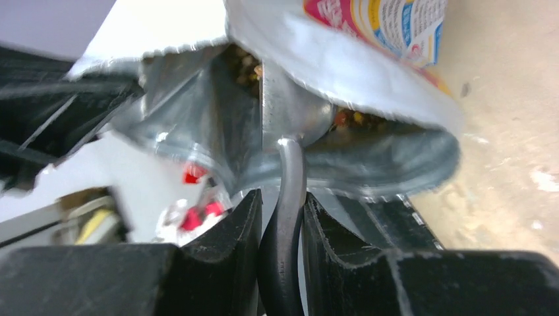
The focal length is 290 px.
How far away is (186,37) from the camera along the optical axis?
11.4cm

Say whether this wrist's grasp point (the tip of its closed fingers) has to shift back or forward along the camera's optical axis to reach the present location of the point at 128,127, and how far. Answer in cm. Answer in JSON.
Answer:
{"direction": "forward", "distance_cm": 6.0}

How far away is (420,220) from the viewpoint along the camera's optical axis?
1.230ft

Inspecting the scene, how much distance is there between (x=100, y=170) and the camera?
7.543 ft

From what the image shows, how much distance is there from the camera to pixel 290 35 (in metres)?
0.121

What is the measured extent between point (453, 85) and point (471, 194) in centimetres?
12.2

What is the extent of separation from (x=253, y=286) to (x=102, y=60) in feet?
0.435

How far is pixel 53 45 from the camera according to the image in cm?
50.2

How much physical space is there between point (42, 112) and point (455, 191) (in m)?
0.382

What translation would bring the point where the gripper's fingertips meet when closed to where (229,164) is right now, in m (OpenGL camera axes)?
(-0.039, 0.024, -0.063)

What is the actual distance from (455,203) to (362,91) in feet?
0.908

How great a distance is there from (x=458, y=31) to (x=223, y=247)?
30.4 centimetres

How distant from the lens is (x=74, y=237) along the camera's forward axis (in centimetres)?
210.7

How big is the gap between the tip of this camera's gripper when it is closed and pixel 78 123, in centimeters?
14.7

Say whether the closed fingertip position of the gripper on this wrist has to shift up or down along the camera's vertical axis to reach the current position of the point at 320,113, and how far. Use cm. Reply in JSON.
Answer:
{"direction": "up", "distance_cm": 5.0}

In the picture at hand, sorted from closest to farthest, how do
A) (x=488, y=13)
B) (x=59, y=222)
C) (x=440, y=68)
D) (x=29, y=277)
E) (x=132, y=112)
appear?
1. (x=29, y=277)
2. (x=132, y=112)
3. (x=488, y=13)
4. (x=440, y=68)
5. (x=59, y=222)

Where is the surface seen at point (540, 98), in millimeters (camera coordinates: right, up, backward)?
(219, 55, -242)

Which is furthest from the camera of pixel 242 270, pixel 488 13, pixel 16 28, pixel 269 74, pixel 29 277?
pixel 16 28

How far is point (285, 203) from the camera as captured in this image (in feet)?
0.402

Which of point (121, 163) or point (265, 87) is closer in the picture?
point (265, 87)

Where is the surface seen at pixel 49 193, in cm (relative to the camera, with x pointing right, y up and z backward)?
(-180.0, -24.0, -216.4)

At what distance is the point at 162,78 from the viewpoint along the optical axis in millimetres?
192

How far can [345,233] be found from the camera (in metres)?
0.090

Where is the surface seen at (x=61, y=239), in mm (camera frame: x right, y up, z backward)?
(-1779, -617, -2252)

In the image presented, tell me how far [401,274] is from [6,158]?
238 millimetres

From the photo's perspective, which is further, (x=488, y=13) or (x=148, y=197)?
(x=148, y=197)

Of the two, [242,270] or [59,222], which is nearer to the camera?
[242,270]
